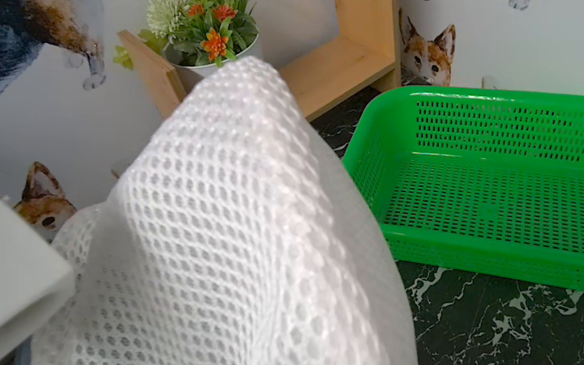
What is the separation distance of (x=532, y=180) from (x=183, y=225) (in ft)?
1.90

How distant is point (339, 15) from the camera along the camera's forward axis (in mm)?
798

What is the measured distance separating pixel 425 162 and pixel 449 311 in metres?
0.24

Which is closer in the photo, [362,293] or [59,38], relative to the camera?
[362,293]

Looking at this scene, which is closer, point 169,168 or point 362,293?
point 362,293

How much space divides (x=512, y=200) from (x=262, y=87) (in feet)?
1.76

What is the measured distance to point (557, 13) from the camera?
0.53 metres

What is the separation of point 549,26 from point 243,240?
61.9cm

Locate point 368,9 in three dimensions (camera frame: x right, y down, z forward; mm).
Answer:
(134, -267, 720)

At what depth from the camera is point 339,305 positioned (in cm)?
8.5

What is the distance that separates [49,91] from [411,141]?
0.51 metres

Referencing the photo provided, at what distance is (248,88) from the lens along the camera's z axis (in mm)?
113

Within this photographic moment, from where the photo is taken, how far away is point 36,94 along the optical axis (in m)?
0.65

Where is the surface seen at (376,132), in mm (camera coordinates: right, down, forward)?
(123, -65, 593)

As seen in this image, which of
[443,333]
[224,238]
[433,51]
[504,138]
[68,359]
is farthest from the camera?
[433,51]

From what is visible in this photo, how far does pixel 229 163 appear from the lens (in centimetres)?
11.0

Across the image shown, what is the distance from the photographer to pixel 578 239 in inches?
18.75

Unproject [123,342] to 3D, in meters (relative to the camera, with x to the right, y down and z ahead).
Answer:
(-0.051, 0.048, 0.143)

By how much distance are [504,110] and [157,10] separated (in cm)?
48.1

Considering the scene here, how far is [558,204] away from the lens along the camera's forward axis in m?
0.52

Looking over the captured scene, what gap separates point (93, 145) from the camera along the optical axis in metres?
0.71

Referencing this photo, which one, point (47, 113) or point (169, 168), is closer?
point (169, 168)

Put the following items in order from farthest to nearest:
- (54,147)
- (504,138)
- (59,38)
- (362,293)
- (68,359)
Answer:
(54,147)
(59,38)
(504,138)
(68,359)
(362,293)
